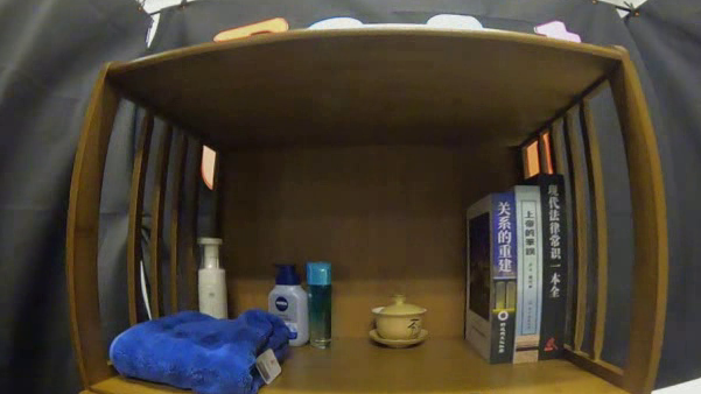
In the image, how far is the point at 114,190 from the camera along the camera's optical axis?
1.129m

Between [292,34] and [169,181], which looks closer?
[292,34]

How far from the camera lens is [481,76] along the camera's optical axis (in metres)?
0.401

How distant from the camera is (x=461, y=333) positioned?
0.595m

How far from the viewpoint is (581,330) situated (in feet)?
1.231

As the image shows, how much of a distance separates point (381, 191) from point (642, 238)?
17.68 inches

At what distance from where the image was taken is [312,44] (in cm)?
35.5

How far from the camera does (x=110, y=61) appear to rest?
1139 mm

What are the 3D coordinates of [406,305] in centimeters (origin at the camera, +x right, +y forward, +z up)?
(8.3, 54.5, -18.6)

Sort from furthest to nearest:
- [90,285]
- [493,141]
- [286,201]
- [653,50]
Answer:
1. [653,50]
2. [286,201]
3. [493,141]
4. [90,285]

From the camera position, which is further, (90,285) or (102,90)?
(102,90)

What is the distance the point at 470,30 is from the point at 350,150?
39.5 cm

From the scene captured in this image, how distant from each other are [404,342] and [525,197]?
295 millimetres

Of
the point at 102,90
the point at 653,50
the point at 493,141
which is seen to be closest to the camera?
the point at 102,90

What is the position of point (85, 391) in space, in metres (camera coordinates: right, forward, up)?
(-0.285, 0.275, -0.213)

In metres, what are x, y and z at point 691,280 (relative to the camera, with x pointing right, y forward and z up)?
(1.023, 0.781, -0.236)

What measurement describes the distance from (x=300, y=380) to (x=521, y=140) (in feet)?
1.803

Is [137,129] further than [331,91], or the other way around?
[137,129]

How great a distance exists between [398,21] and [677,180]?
3.478ft

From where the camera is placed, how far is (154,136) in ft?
1.652

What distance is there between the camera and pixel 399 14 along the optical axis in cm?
115.2

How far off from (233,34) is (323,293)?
1195 millimetres

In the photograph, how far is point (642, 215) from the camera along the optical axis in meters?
0.279
